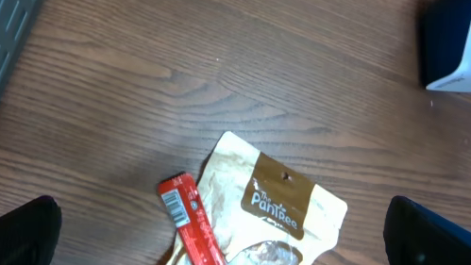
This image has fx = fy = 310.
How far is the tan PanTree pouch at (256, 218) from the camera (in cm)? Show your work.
Physical span ~ 13.8 cm
Edges: (199, 184), (317, 255)
Apparent span = sqrt((317 - 199)**2 + (255 - 184)**2) = 138 px
Depth = focal length * physical span / apparent span = 310 * 13.8 / 138 = 31.0 cm
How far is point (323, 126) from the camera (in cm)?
34.1
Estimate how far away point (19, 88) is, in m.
0.281
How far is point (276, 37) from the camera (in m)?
0.344
